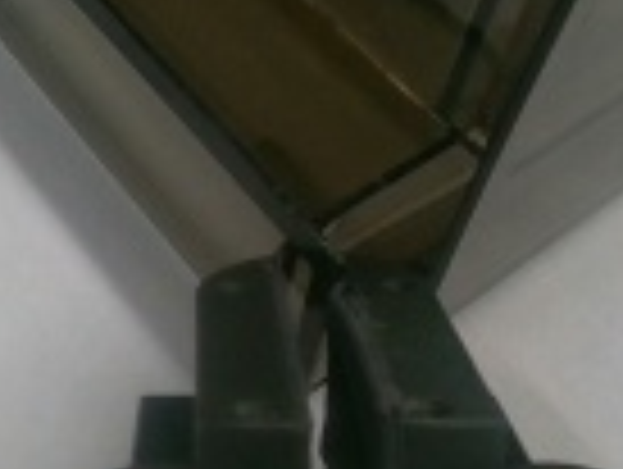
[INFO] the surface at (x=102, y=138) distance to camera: 13.7 cm
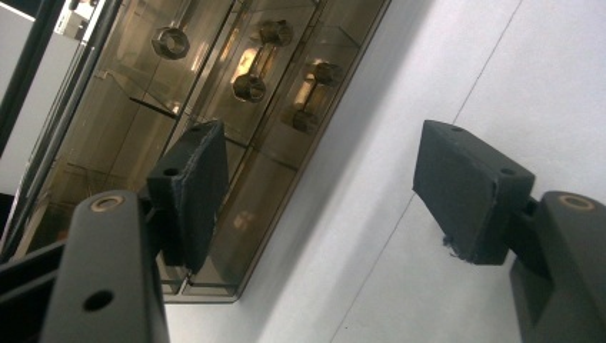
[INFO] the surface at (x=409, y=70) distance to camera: 13.9 cm
